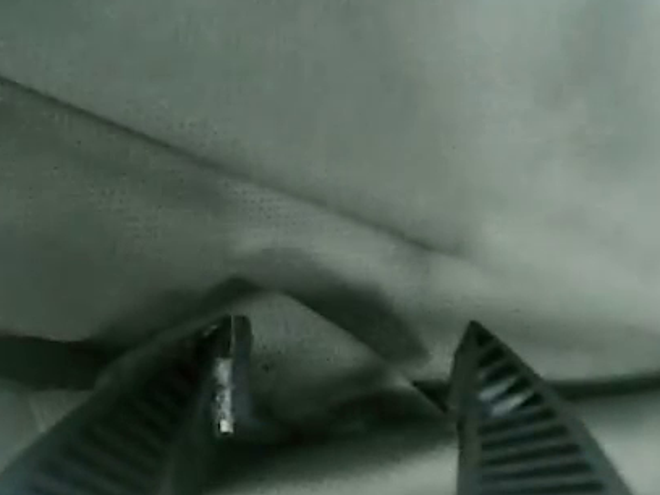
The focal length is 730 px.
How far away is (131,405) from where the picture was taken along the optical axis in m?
0.11

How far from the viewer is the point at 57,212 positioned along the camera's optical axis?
13.3 cm

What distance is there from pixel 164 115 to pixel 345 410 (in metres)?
0.07

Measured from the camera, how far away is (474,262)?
0.484 feet

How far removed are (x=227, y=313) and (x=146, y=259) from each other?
0.02 metres

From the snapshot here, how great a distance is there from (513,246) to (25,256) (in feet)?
0.31

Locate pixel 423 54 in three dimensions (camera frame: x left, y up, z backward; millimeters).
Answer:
(-17, 35, -133)

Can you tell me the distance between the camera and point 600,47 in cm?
13.8

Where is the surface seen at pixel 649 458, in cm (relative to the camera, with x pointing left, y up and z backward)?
(-6.7, -4.4, -16.3)

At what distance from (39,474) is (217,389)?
0.125 ft

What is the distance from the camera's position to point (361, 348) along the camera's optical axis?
14.8cm

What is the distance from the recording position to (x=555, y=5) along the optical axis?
0.13 m

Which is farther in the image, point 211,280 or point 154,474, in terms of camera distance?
point 211,280

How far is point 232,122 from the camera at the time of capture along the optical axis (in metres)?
0.13

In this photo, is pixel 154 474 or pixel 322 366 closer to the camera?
pixel 154 474

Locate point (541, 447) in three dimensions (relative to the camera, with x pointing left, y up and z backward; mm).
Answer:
(-27, -26, -100)

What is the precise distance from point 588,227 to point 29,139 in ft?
0.35

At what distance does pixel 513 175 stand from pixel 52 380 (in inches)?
3.82

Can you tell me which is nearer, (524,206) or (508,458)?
(508,458)

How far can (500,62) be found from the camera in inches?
5.32

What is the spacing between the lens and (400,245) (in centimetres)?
14.5
